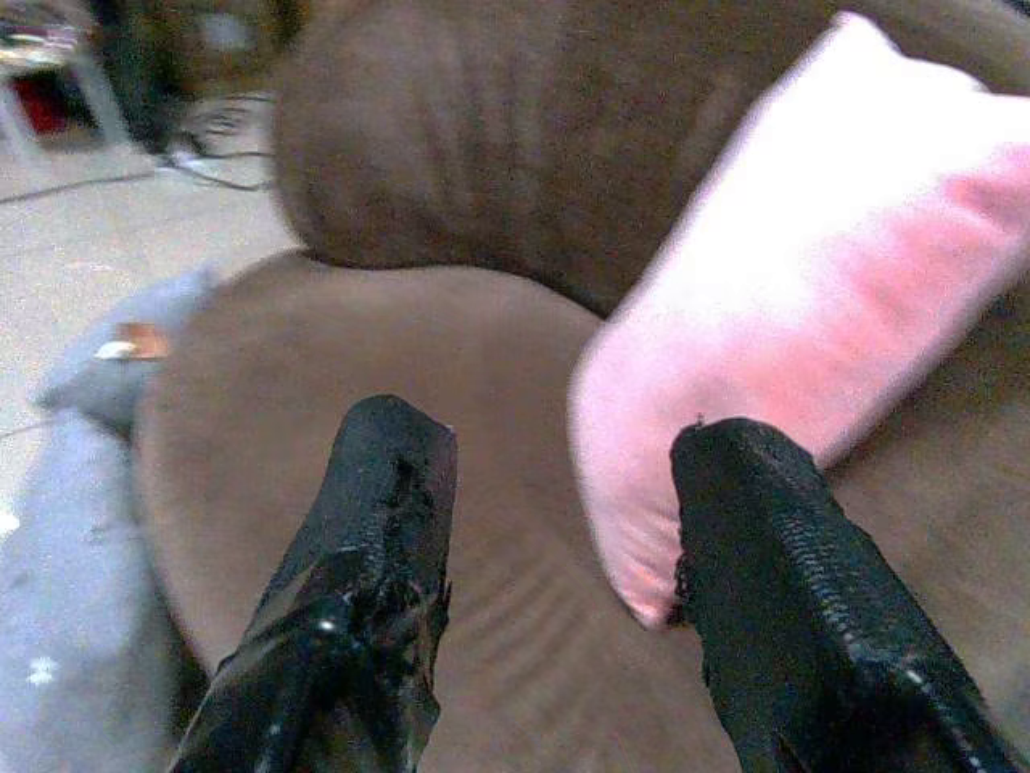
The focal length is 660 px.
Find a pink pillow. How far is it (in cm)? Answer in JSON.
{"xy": [805, 274], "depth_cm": 36.1}
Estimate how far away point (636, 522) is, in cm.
47.1
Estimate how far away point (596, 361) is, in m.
0.569
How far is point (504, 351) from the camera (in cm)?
71.0
